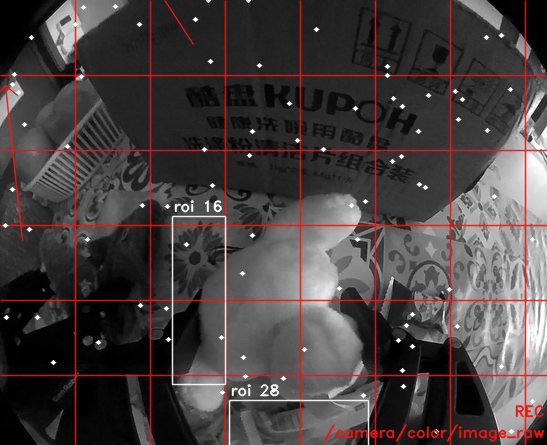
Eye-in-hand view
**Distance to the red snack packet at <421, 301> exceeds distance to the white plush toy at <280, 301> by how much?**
3.3 cm.

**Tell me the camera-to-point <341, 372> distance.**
6.1 cm.

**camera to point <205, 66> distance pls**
6.1 cm.

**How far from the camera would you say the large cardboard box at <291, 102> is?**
7.5 cm.

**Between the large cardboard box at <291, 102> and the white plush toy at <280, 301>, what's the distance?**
8.0 cm.

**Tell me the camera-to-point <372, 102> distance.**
6.4 cm.

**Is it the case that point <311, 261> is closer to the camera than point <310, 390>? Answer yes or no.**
No.

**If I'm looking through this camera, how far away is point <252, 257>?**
9.1 cm.

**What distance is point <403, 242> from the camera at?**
14.3 cm.

